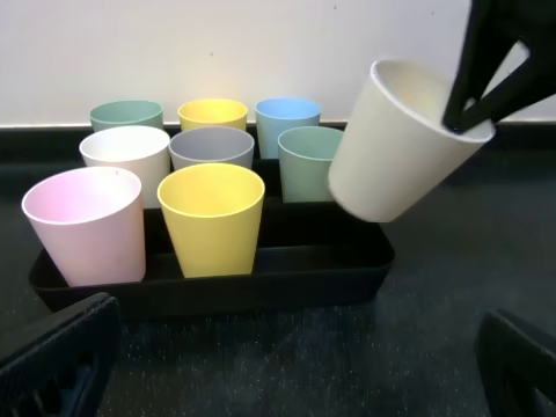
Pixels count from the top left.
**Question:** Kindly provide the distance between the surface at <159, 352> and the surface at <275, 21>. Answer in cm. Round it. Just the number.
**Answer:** 36

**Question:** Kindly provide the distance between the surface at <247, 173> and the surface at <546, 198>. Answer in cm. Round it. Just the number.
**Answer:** 39

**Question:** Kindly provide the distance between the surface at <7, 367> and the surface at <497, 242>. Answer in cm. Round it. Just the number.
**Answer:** 40

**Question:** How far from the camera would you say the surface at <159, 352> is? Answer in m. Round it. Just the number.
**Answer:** 0.25

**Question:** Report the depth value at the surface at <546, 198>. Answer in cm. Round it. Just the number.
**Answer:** 45

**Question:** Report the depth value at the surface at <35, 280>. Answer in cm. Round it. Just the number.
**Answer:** 25

